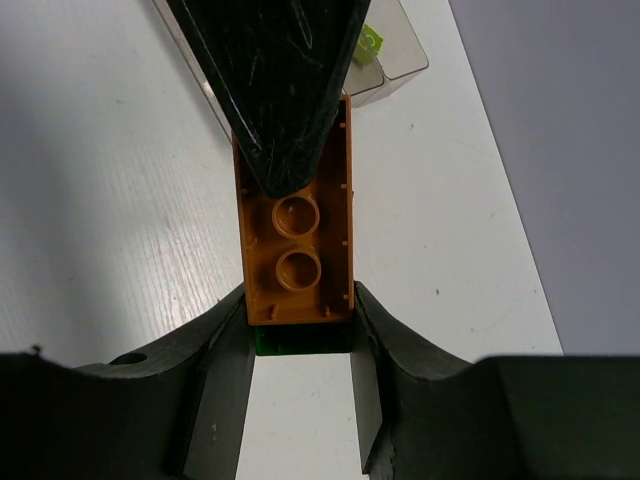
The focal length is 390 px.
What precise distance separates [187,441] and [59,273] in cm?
26.1

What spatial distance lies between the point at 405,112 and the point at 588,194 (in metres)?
0.26

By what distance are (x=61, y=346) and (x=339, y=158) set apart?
0.835 ft

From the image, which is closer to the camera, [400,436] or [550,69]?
[400,436]

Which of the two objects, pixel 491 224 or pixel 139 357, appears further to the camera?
pixel 491 224

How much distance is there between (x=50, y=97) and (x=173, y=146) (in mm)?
91

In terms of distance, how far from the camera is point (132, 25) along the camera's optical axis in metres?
0.33

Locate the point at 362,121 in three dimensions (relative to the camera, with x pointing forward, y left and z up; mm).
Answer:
(447, -48, 142)

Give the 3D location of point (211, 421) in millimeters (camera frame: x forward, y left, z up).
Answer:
(81, 23, -36)

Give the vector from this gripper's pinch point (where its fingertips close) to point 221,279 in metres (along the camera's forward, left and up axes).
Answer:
(0.182, 0.077, -0.012)

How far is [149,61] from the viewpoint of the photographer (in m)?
0.33

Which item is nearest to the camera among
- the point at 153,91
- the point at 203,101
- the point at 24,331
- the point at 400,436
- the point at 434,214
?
the point at 400,436

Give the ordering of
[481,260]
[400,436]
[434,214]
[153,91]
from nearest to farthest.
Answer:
[400,436]
[153,91]
[434,214]
[481,260]

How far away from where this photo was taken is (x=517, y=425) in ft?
0.10

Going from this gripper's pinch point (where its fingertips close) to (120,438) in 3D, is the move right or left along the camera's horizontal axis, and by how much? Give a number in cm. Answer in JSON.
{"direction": "left", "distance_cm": 2.0}

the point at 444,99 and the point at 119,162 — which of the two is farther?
the point at 444,99

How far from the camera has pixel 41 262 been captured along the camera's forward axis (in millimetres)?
267

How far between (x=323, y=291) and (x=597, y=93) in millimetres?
511

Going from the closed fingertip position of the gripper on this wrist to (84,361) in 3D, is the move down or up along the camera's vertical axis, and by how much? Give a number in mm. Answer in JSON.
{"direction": "down", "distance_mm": 64}

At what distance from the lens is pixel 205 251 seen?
0.33 meters

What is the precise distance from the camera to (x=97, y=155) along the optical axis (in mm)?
297

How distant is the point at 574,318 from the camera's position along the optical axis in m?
0.56

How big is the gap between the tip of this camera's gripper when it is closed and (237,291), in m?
0.03

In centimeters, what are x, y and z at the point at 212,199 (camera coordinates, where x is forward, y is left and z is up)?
(33.9, 9.3, 4.0)

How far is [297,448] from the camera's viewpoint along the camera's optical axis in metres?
0.34

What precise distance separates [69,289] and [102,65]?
179 millimetres

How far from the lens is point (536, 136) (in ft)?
1.75
